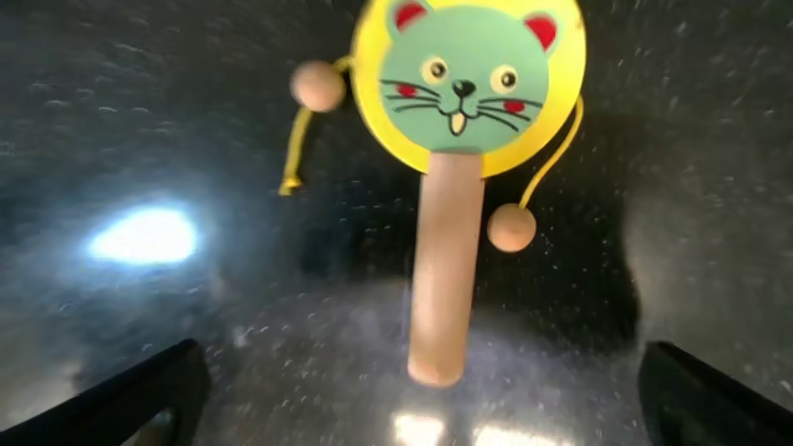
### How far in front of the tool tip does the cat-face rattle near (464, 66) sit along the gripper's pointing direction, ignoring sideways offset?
about 1.9 centimeters

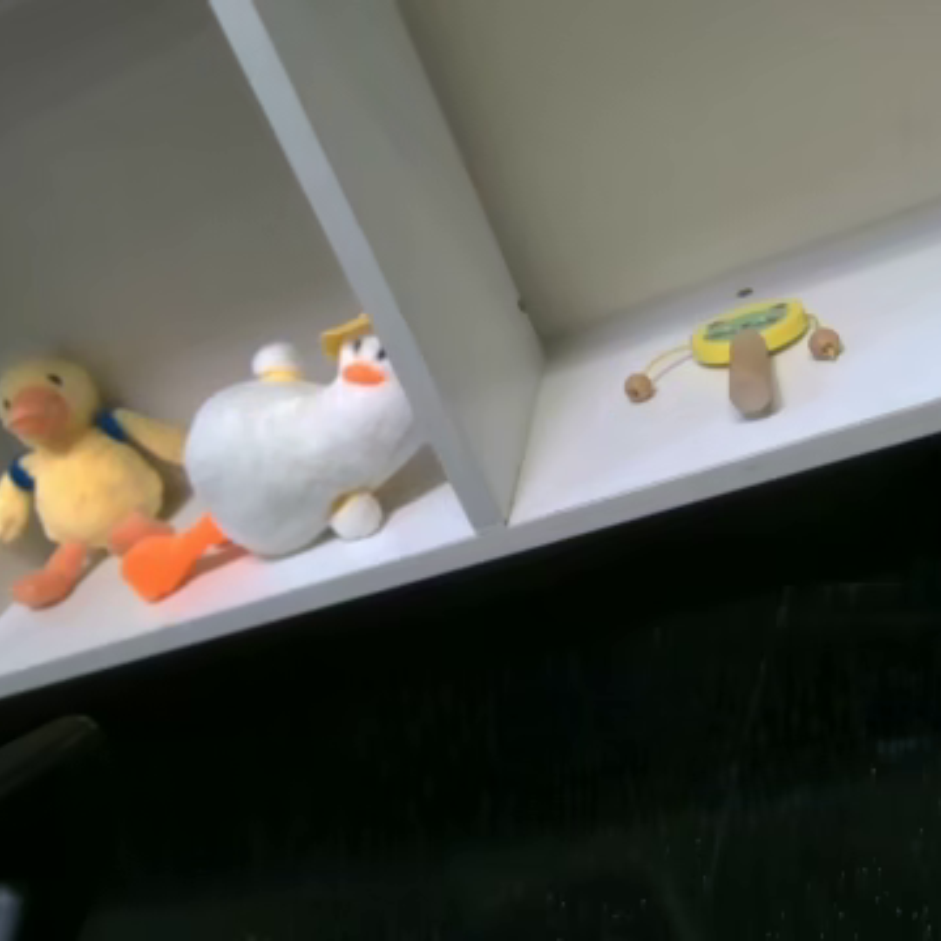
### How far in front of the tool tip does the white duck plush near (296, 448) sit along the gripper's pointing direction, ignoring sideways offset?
about 23.8 centimeters

